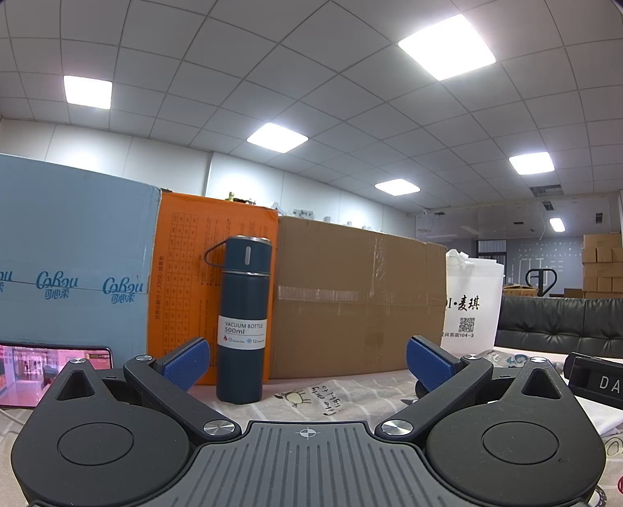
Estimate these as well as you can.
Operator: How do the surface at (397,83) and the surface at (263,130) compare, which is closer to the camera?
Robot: The surface at (397,83)
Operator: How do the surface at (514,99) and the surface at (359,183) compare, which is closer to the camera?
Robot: The surface at (514,99)
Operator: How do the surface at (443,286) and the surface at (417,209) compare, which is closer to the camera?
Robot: The surface at (443,286)
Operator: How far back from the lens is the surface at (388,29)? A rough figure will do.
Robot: Roughly 1.6 metres
